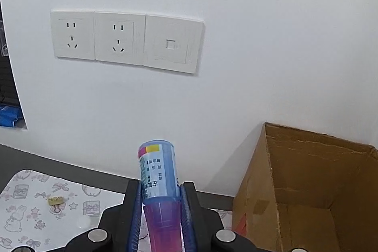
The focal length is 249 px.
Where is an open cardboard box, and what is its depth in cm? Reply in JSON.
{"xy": [317, 213], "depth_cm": 47.4}
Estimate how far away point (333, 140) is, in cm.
39.0
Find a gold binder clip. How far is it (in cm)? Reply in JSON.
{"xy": [55, 201], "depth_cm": 49.7}
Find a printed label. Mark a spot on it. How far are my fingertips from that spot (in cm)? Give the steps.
Where the fingertips would meet: pixel (157, 193), depth ≈ 12.9 cm
Printed label: pixel (159, 192), depth ≈ 11.6 cm
Ahead = object depth - fingertip depth = 11.6 - 12.9 = -1.3 cm
Right of the fingertips ≈ 0.1 cm
Down from the fingertips ≈ -0.4 cm
Distance = sqrt(ahead^2 + right^2 + down^2) = sqrt((-1.3)^2 + 0.1^2 + (-0.4)^2) = 1.4 cm
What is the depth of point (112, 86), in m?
0.444
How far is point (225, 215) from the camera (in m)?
0.501
